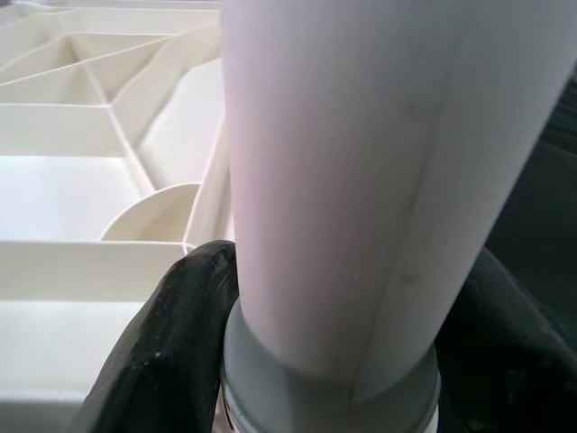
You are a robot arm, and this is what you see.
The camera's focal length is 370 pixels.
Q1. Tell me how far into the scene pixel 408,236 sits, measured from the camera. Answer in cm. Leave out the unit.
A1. 5

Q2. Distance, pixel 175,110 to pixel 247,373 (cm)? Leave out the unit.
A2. 23

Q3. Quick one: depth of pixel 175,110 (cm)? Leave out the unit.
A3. 25

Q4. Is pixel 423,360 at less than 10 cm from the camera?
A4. Yes.

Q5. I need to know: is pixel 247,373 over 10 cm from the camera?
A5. No.

